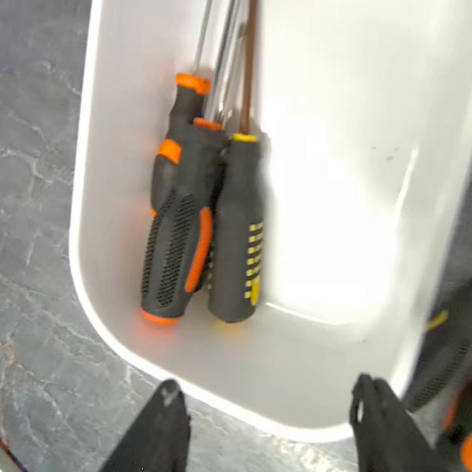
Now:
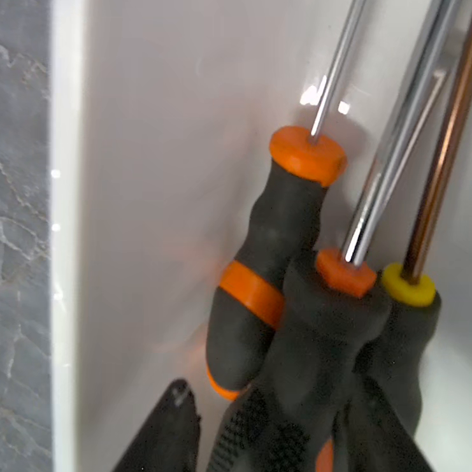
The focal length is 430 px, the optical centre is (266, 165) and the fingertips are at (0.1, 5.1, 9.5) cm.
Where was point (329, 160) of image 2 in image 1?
[200, 79]
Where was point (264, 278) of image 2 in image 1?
[177, 142]
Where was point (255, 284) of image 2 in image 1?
[173, 146]
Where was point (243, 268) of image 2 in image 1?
[169, 141]
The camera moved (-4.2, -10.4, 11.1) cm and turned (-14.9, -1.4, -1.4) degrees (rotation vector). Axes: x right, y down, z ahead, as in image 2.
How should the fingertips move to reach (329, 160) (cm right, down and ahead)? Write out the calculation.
Same point in image 1: (200, 79)
Lens distortion: small
With the camera's turn undone = (200, 79) rotated by (14.9, 1.4, 1.4) degrees = (209, -48)
Shift in y = -48 - 160 = -208 px
Pixels from centre = -48 - 165 = -213 px
Depth = (focal length · move down - pixels from centre · move ahead) / shift = (430 · (-10.4) - (-213) · 11.1) / (-208) = (-4472 - (-2364.3)) / (-208) = -2107.7 / (-208) = 10.1 cm
Right of the camera = (x - centre x) · depth / focal length = (329 - 266) · 10.1 / 430 = 1.5 cm
Down from the camera = (y - centre y) · depth / focal length = (160 - 165) · 10.1 / 430 = -0.1 cm
Offset = (right, down, depth) - fingertips = (1.5, -0.1, 10.1) - (0.1, 5.1, 9.5) = (1.4, -5.2, 0.6) cm
Between the fingers? no
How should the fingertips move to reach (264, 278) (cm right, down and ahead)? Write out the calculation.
Same point in image 1: (177, 142)
Lens distortion: small
With the camera's turn undone = (177, 142) rotated by (14.9, 1.4, 1.4) degrees = (186, 24)
Shift in y = 24 - 278 = -254 px
Pixels from centre = 24 - 165 = -141 px
Depth = (focal length · move down - pixels from centre · move ahead) / shift = (430 · (-10.4) - (-141) · 11.1) / (-254) = (-4472 - (-1565.1)) / (-254) = -2906.9 / (-254) = 11.4 cm
Right of the camera ≈ -0.1 cm
Down from the camera ≈ 2.8 cm
Offset = (right, down, depth) - fingertips = (-0.1, 2.8, 11.4) - (0.1, 5.1, 9.5) = (-0.2, -2.3, 1.9) cm
Between the fingers? no
